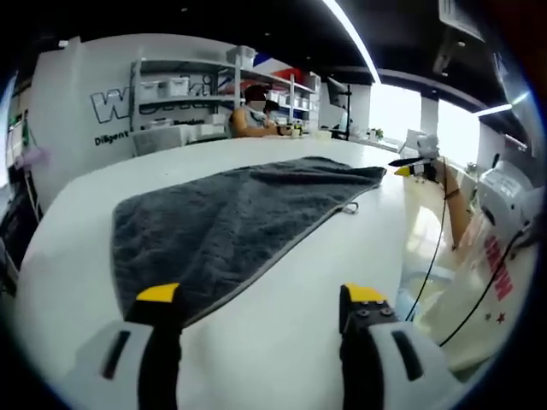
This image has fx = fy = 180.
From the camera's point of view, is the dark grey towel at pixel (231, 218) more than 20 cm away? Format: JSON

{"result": true}

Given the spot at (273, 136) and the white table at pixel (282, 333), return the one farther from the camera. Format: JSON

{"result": "spot at (273, 136)"}

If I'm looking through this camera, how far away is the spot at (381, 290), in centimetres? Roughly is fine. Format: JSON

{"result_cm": 15}

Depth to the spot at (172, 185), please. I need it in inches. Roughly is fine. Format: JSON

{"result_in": 15}

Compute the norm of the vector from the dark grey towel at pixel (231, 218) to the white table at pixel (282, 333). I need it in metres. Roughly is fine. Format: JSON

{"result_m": 0.18}

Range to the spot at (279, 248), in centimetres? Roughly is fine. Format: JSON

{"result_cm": 21}

